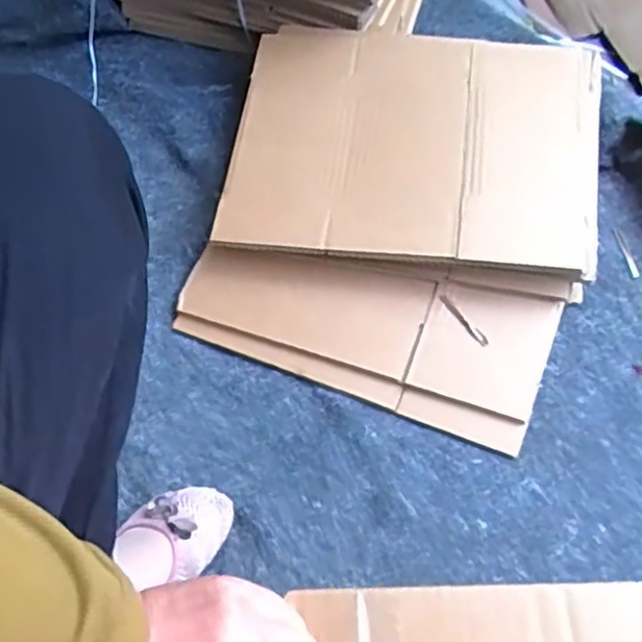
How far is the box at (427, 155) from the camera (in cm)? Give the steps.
Edge pixels: (238, 129), (597, 165)
Real size: about 39.3 cm
Size in the image = sqrt((597 - 238)^2 + (165 - 129)^2) = 361 px
Focal length: about 680 px
Distance = focal length * real size / size in the image = 680 * 39.3 / 361 = 74.0 cm
